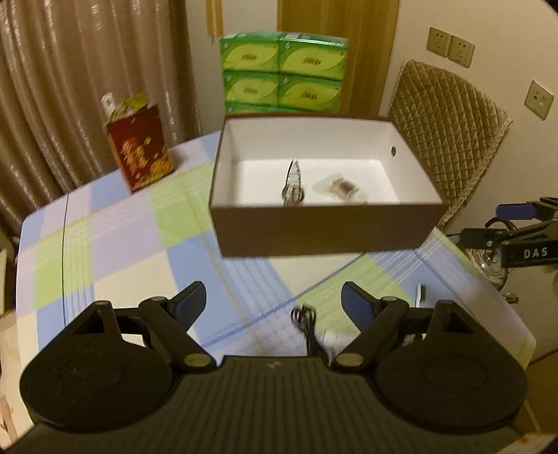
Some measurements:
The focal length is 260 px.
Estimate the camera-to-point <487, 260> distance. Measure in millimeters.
563 millimeters.

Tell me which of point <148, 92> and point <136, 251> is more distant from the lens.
Point <148, 92>.

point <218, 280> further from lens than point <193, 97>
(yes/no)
No.

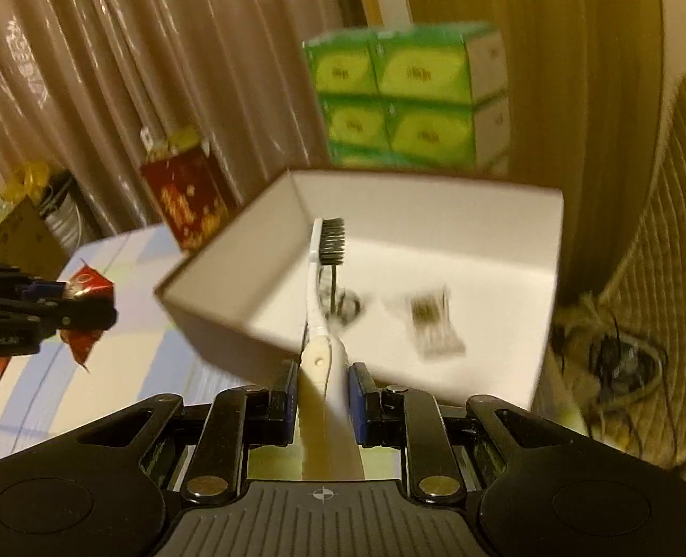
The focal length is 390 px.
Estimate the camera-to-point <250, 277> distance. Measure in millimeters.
470 millimeters.

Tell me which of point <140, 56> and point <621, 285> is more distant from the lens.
Point <140, 56>.

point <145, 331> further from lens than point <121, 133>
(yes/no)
No.

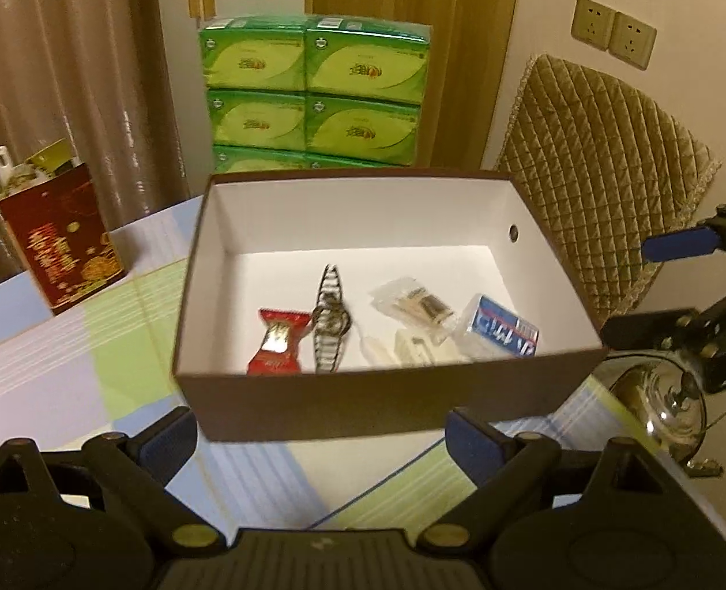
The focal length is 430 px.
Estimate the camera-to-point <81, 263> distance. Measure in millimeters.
397 millimeters.

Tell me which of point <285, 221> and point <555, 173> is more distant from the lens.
Point <555, 173>.

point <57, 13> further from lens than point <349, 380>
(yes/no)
Yes.

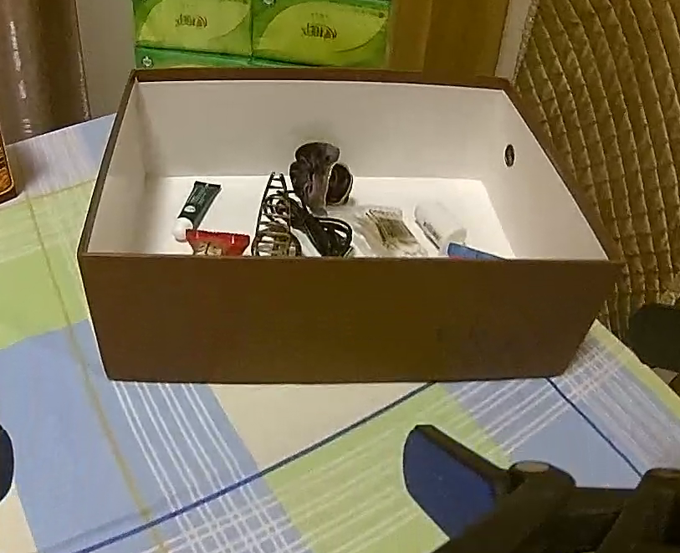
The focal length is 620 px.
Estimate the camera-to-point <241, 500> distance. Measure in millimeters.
356 millimeters.

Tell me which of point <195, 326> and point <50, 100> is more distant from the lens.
Point <50, 100>.

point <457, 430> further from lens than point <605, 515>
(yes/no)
Yes.

